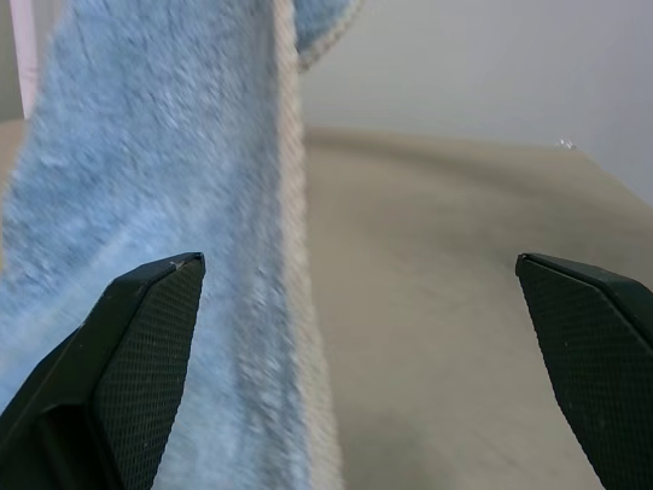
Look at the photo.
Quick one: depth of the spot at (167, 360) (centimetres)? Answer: The depth is 8.3 cm.
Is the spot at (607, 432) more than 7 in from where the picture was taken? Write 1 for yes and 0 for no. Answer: 0
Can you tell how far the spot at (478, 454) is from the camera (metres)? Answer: 0.159 m from the camera.
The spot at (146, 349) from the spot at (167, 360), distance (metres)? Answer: About 0.010 m apart.
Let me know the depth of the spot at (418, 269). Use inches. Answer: Approximately 11.0 in.
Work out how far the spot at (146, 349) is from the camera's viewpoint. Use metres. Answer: Around 0.074 m.
